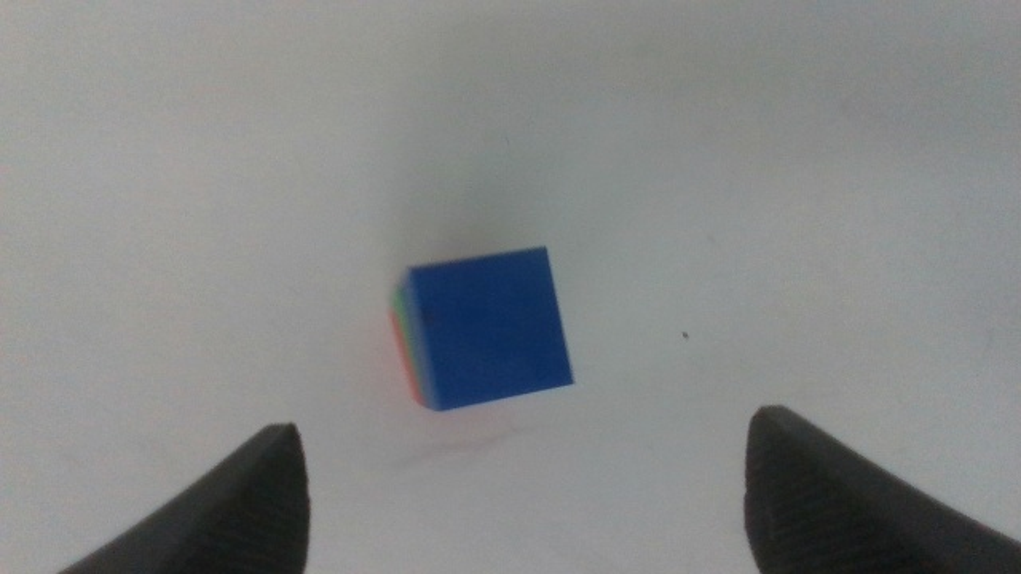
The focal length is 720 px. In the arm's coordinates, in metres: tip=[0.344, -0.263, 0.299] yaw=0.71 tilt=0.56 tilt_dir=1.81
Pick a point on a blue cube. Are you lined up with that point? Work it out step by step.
Blue cube: pixel (488, 324)
Spot straight below the gripper: (384, 417)
Gap right in the image ≈ 0.026 m
Gap up in the image ≈ 0.036 m
Image right, in the arm's axes = (cos(yaw), sin(yaw)) = (cos(0.71), sin(0.71)) = (0.758, 0.652)
Image up, in the arm's axes = (-sin(yaw), cos(yaw)) = (-0.652, 0.758)
Move = gap right · image right + gap up · image up = 0.026 · (0.758, 0.652) + 0.036 · (-0.652, 0.758) = (-0.004, 0.044) m
New position = tip + move = (0.344, -0.263) + (-0.004, 0.044) = (0.340, -0.219) m
Length of the move = √((-0.004)² + 0.044²) = 0.044 m
Lined up (within 0.02 m)? 0.044 ≥ 0.02, so no
